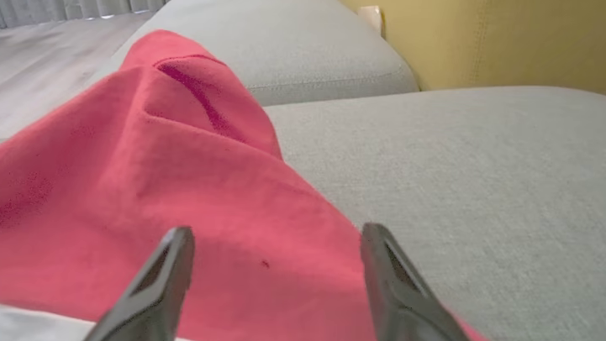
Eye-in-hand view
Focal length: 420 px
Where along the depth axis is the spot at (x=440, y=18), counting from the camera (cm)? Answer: approximately 62.4 cm
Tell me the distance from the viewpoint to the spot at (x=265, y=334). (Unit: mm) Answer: approximately 141 mm
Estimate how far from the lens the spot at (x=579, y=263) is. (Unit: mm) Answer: approximately 214 mm
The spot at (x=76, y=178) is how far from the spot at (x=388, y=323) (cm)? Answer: approximately 14.3 cm
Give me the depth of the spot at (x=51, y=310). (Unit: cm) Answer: approximately 14.9 cm
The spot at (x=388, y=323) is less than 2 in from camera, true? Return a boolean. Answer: false
